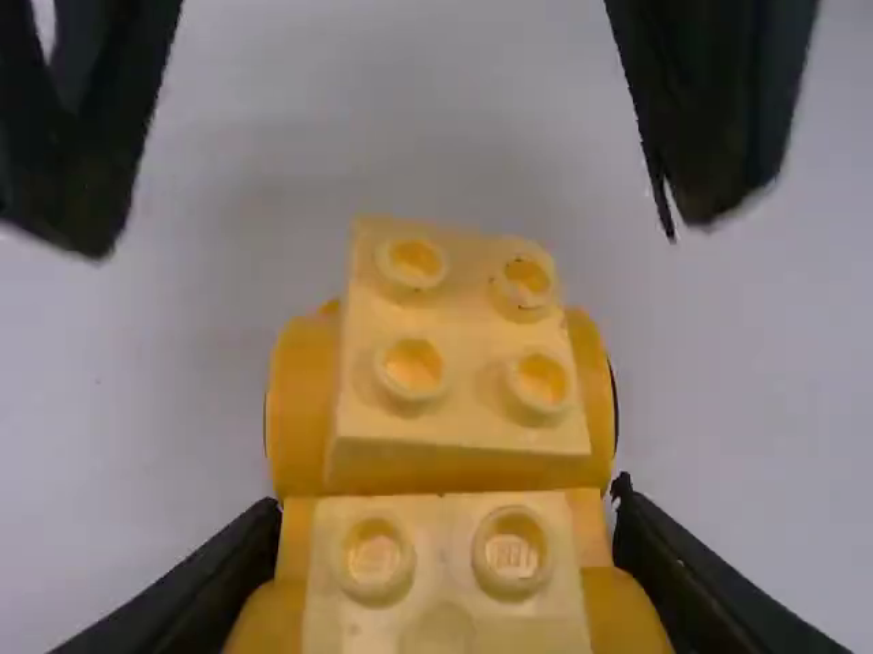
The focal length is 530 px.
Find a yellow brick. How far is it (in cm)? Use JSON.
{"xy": [459, 391], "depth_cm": 6.4}
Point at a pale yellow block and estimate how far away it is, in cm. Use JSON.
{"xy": [416, 572], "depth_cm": 5.8}
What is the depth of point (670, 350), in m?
0.126
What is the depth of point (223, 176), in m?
0.161
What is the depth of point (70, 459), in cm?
11.1
